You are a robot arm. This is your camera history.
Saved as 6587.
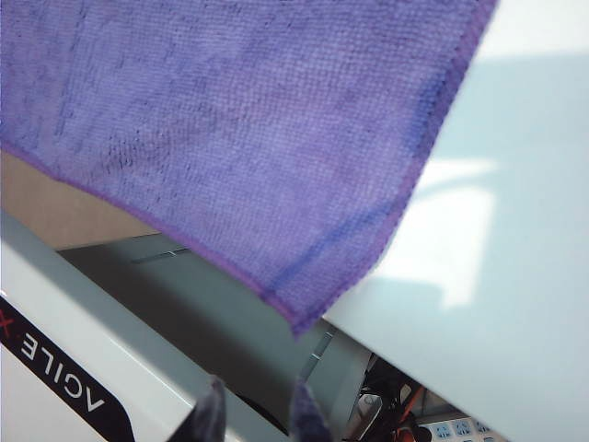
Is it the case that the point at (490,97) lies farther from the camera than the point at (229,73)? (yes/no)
no

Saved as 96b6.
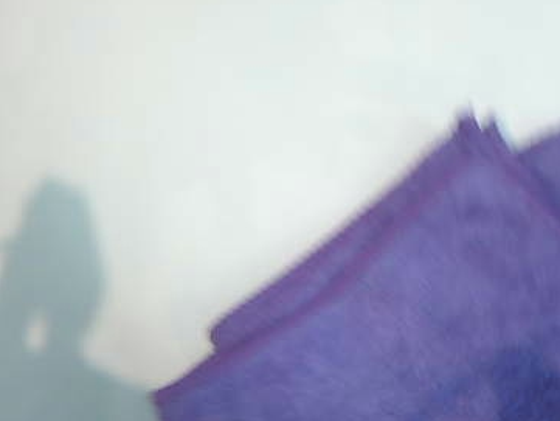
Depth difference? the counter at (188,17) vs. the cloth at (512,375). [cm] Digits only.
10.1

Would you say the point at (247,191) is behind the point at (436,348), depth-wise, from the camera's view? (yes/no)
yes

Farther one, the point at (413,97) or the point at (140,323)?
point at (140,323)

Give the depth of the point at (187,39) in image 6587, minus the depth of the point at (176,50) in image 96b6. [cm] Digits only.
-15.5

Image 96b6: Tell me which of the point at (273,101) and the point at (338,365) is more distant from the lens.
point at (273,101)

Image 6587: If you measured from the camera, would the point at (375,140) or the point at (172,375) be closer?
point at (375,140)

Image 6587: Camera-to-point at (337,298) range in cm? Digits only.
15.3

